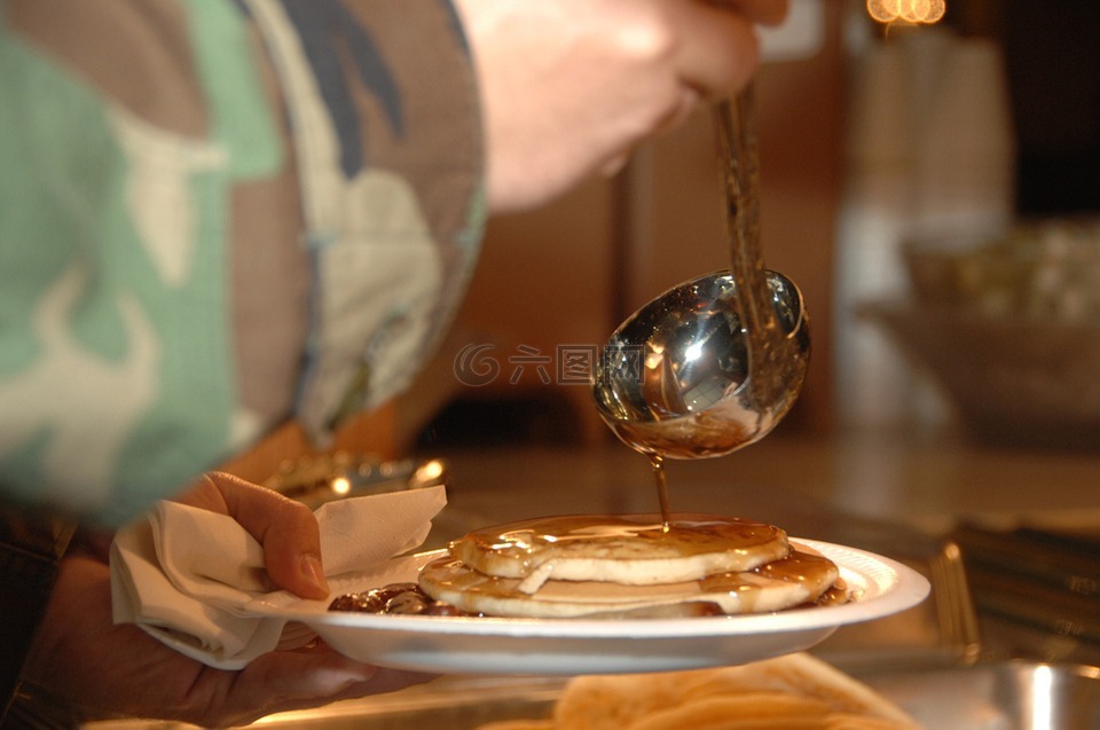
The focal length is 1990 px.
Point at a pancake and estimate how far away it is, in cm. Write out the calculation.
Location: (633, 598)
Endpoints: (430, 595), (835, 581)
Size in the image = sqrt((835 - 430)^2 + (595 - 581)^2) = 405 px
True size: about 13.6 cm
Distance = focal length * true size / size in the image = 1990 * 13.6 / 405 = 66.8 cm
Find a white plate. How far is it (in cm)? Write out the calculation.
Location: (603, 636)
Endpoints: (268, 613), (928, 590)
Size in the image = sqrt((928 - 268)^2 + (613 - 590)^2) = 660 px
True size: about 21.1 cm
Distance = focal length * true size / size in the image = 1990 * 21.1 / 660 = 63.6 cm
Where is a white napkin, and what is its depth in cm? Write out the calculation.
Location: (230, 575)
Endpoints: (114, 605), (444, 504)
Size in the image = sqrt((444 - 114)^2 + (605 - 504)^2) = 345 px
True size: about 12.9 cm
Distance = focal length * true size / size in the image = 1990 * 12.9 / 345 = 74.4 cm
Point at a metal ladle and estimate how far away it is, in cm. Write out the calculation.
Location: (709, 336)
Endpoints: (675, 456), (751, 88)
Size in the image = sqrt((751 - 675)^2 + (456 - 88)^2) = 376 px
True size: about 13.5 cm
Distance = focal length * true size / size in the image = 1990 * 13.5 / 376 = 71.4 cm
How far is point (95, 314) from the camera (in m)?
0.473
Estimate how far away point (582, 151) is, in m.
0.532
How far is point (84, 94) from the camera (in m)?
0.475
